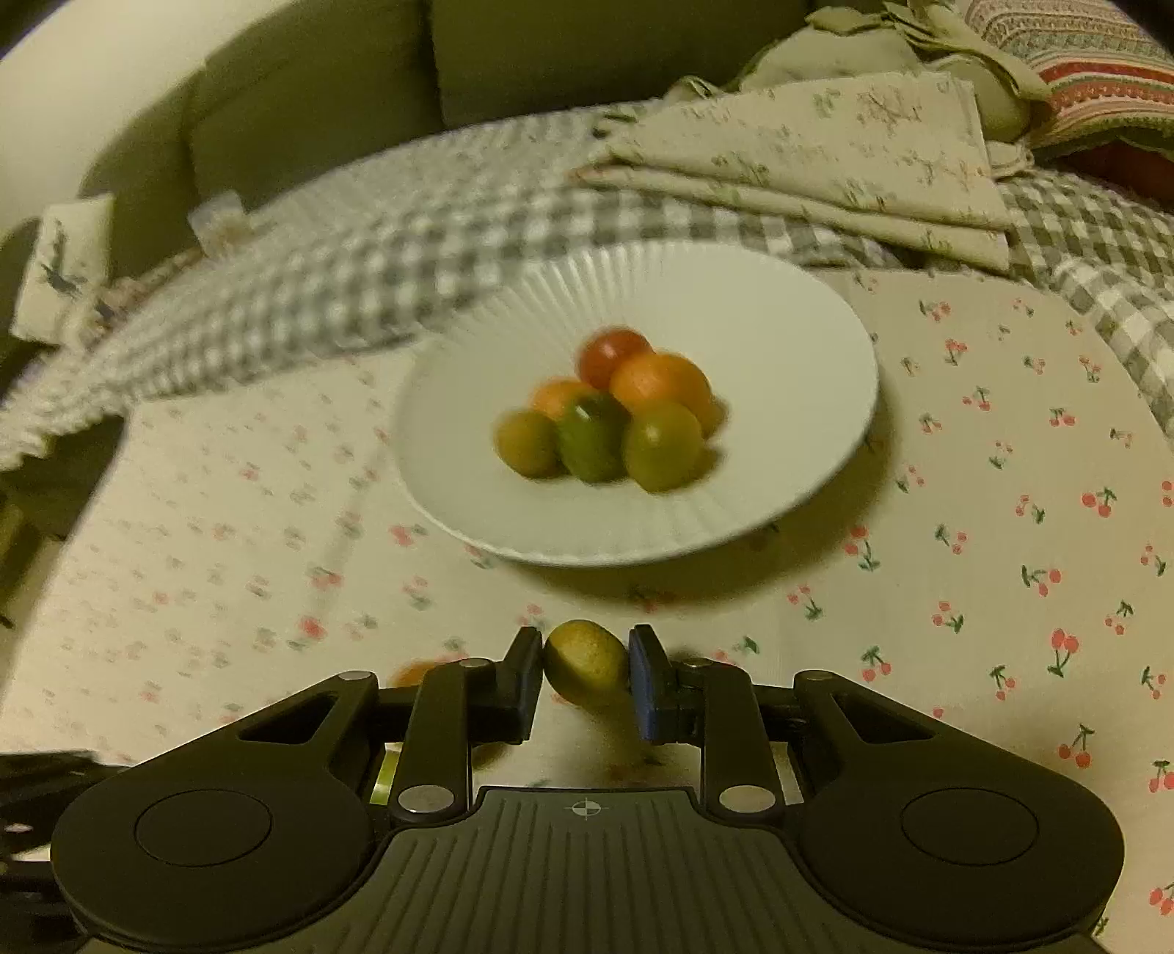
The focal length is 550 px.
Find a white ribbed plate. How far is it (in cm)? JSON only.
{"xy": [780, 346], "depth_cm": 23.6}
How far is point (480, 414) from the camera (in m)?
0.256
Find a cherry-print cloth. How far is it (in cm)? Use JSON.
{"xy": [984, 568], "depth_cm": 16.5}
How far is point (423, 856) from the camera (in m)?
0.047
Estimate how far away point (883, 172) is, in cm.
28.7
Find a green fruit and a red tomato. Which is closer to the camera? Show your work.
Green fruit: at (593, 422), depth ≈ 20.4 cm
Red tomato: at (613, 346), depth ≈ 23.9 cm
Depths: 20.4 < 23.9
Closer: green fruit
